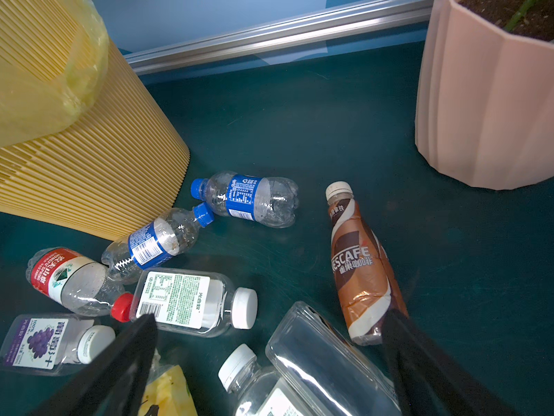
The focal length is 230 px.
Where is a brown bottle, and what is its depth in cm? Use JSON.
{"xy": [369, 292], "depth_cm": 21.3}
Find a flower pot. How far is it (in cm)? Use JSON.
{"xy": [503, 122], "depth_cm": 18.4}
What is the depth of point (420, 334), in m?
0.08
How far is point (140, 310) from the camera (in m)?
0.29
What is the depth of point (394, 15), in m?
0.35
